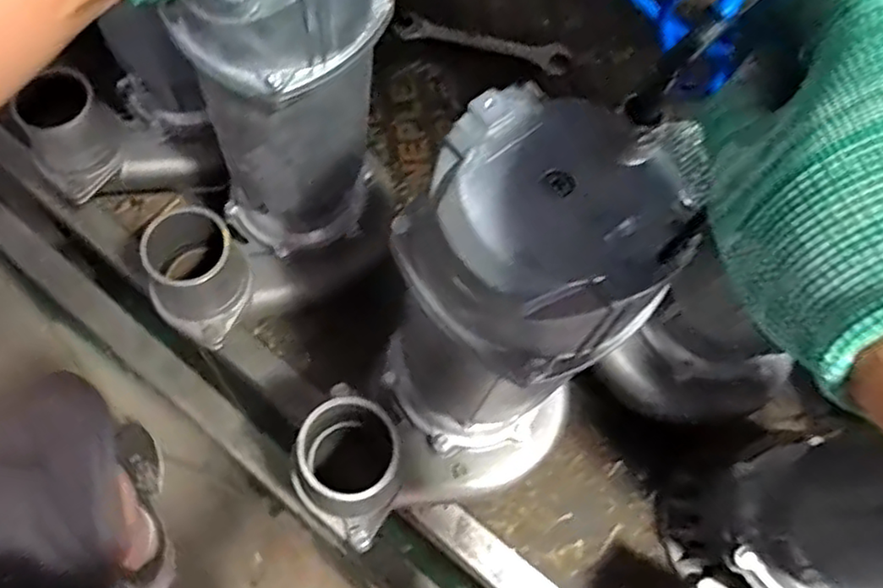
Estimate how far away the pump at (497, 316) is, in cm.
41.9
